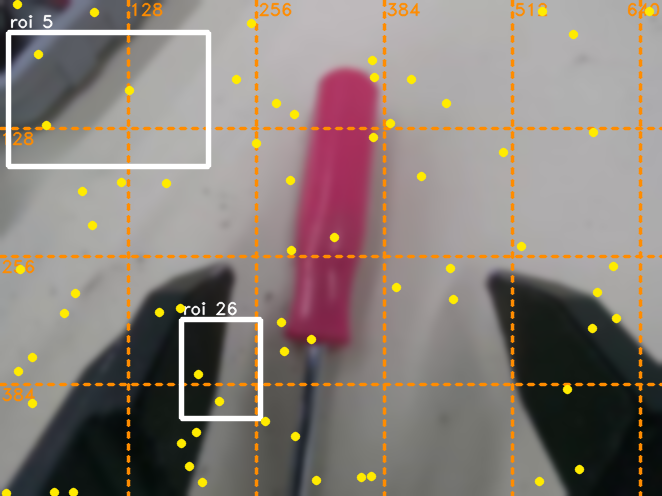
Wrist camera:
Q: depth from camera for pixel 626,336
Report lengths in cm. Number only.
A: 6.5
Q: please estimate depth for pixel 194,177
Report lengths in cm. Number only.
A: 13.8
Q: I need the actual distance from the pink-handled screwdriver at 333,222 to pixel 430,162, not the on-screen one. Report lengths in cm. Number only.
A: 4.9
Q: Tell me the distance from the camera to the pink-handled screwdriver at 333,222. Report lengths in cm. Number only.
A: 11.1
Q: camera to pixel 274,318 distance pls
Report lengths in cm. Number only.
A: 11.9
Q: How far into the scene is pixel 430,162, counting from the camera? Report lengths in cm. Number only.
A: 13.9
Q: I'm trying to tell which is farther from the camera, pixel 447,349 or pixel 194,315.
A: pixel 447,349
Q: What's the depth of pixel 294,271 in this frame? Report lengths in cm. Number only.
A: 12.5
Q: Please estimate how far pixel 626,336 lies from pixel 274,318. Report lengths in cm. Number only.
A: 8.5
